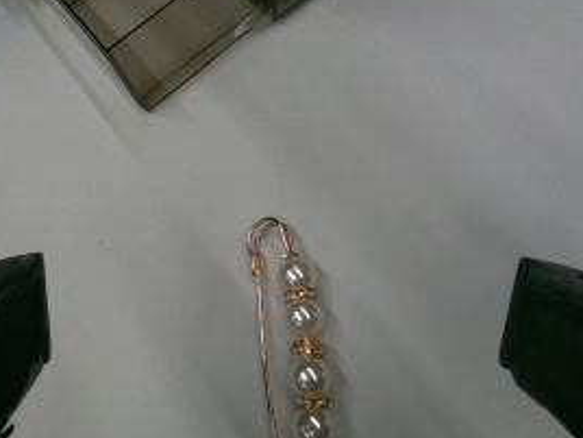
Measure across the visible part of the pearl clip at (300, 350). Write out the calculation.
Physical size ≈ 1.9 cm
Edges: (259, 355), (324, 348)
Apparent size = √((324 − 259)² + (355 − 348)²) = 65 px
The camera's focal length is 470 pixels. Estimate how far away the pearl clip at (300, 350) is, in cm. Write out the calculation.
Depth = focal length × physical size ÷ apparent size = 470 × 1.9 ÷ 65 = 13.7 cm
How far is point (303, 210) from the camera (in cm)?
15.3
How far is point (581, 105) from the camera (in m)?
0.145
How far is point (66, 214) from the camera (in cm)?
17.4
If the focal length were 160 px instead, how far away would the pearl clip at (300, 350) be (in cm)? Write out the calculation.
Depth = focal length × physical size ÷ apparent size = 160 × 1.9 ÷ 65 = 4.7 cm
